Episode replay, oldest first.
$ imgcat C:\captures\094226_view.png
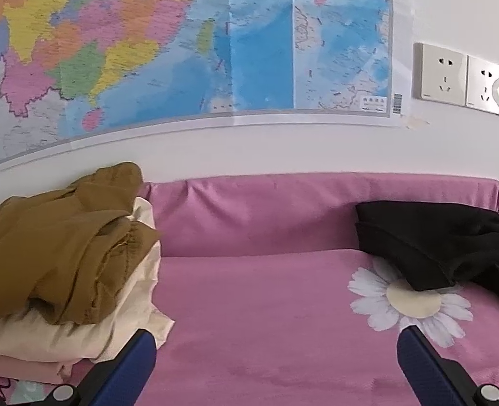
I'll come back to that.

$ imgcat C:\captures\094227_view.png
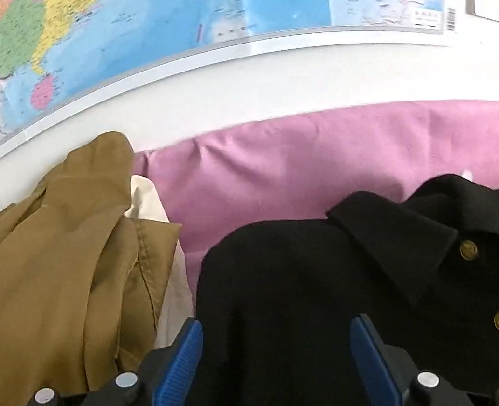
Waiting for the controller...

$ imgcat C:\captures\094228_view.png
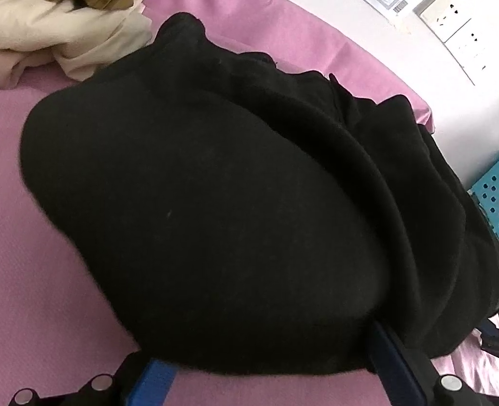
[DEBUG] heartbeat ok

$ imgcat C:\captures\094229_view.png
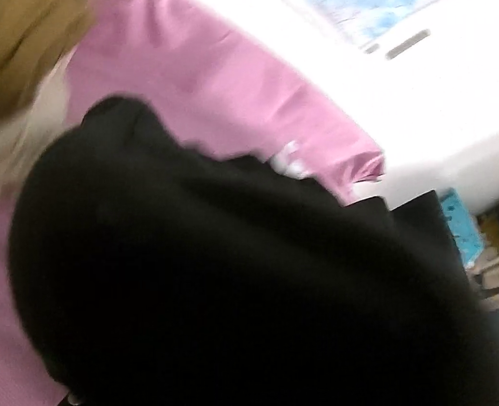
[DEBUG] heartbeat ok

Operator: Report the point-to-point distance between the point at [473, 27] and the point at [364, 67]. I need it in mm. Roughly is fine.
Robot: Looks like 229 millimetres.
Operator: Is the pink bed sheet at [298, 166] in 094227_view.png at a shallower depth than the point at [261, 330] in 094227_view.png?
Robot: No
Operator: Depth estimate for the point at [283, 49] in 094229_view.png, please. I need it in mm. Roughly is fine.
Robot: Looks like 396 millimetres.
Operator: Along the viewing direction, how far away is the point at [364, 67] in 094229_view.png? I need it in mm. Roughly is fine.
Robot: Roughly 431 millimetres.
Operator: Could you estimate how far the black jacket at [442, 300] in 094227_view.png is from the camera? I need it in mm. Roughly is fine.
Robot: Roughly 155 millimetres from the viewpoint.
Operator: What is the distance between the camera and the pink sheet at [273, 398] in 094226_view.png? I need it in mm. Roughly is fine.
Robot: Approximately 188 millimetres.
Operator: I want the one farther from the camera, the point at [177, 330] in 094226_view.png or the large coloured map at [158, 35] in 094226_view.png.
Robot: My answer is the large coloured map at [158, 35] in 094226_view.png.
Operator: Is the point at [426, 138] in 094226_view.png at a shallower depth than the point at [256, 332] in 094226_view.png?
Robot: No
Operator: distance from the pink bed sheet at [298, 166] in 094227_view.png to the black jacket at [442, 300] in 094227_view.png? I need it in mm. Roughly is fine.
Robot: 186 millimetres
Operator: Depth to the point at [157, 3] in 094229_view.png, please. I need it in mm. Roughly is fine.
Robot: That's 285 millimetres.
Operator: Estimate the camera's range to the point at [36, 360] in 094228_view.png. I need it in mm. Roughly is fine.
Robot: I'd estimate 76 millimetres.
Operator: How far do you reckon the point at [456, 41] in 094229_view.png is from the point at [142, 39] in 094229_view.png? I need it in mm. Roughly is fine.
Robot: roughly 491 millimetres
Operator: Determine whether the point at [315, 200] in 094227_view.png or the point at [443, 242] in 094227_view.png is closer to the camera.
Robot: That would be the point at [443, 242] in 094227_view.png.
